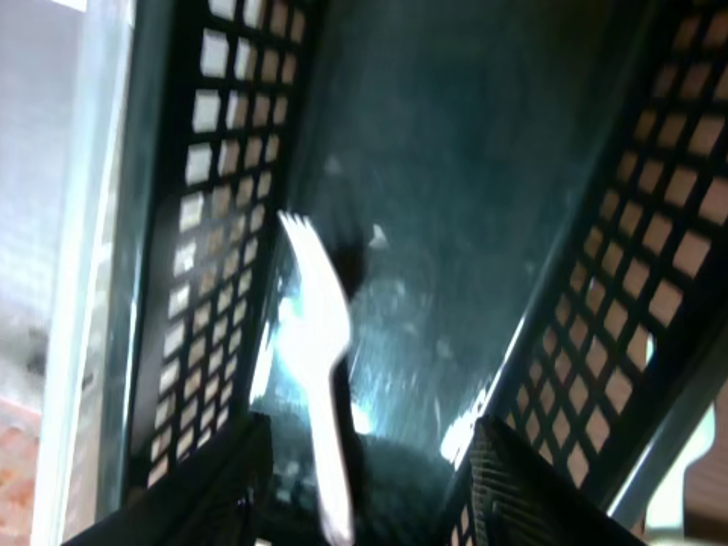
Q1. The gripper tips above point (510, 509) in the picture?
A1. Yes.

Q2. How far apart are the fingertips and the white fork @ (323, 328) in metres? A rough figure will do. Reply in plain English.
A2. approx 0.10 meters

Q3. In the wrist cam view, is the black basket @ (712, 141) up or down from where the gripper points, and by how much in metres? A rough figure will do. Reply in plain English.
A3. Shift 0.05 meters up to line up.

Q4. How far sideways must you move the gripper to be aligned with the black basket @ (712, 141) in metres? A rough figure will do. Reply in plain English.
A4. For the black basket @ (712, 141): 0.08 meters right.

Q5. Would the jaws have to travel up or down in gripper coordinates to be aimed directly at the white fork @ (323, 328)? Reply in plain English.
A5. Shift down.

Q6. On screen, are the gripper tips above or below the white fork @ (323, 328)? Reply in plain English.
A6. The gripper tips appear below the white fork @ (323, 328) in the picture.

